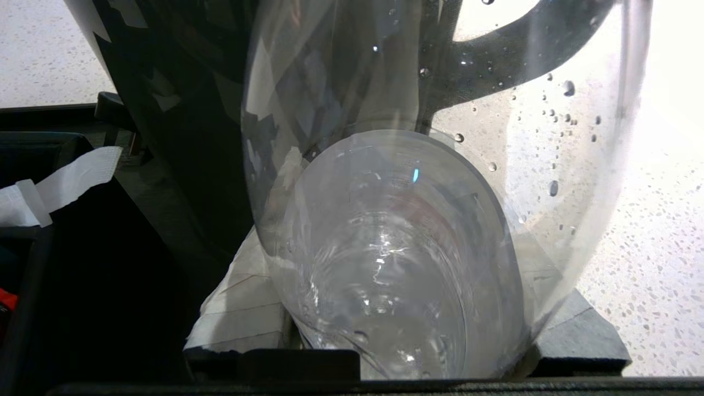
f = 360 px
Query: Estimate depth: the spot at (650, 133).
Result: Roughly 27.8 cm.
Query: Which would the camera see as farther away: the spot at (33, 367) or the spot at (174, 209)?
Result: The spot at (174, 209).
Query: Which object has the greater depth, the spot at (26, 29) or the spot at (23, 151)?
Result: The spot at (26, 29).
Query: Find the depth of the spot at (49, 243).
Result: Roughly 10.8 cm.
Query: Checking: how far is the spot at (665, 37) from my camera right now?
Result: Roughly 34.8 cm.
